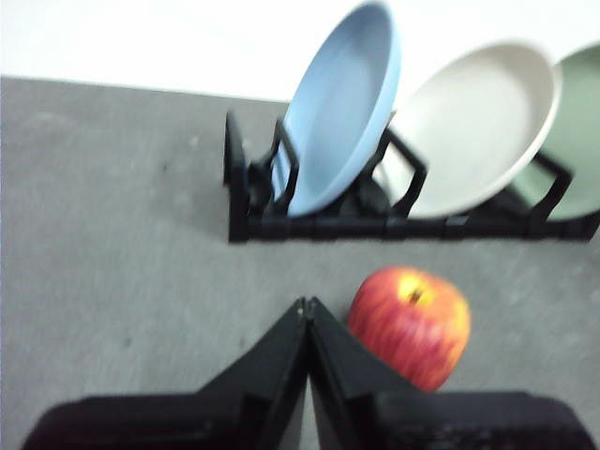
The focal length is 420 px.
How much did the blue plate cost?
Can't tell from the photo

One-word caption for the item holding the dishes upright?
Rack

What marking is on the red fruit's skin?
Yellowish patches and streaks

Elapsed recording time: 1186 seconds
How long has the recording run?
The recording has run for 1186 seconds.

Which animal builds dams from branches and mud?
Beavers build dams from branches and mud.

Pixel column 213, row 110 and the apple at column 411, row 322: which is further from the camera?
pixel column 213, row 110

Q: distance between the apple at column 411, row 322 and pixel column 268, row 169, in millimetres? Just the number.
263

